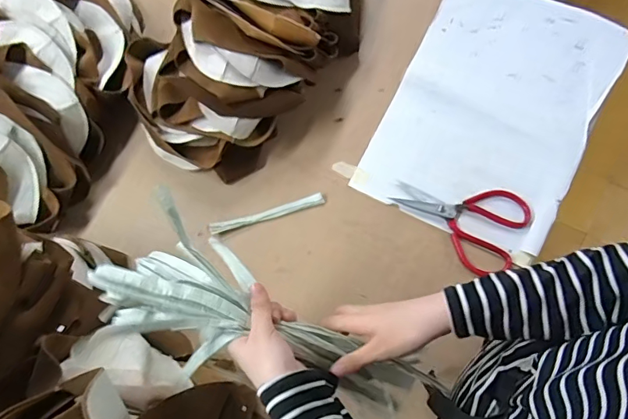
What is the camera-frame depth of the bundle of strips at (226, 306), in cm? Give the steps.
Edge pixels: (107, 326), (440, 382)
Physical size parallel to the image plane: about 35.1 cm
Size in pixels = sqrt((440 - 107)^2 + (382 - 326)^2) = 338 px
Focal length: about 460 px
Depth = focal length * physical size / size in pixels = 460 * 35.1 / 338 = 47.8 cm
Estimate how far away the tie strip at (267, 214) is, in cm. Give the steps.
Edge pixels: (208, 231), (325, 198)
Physical size parallel to the image plane: about 19.5 cm
Size in pixels = sqrt((325 - 208)^2 + (231 - 198)^2) = 122 px
Depth = focal length * physical size / size in pixels = 460 * 19.5 / 122 = 73.5 cm
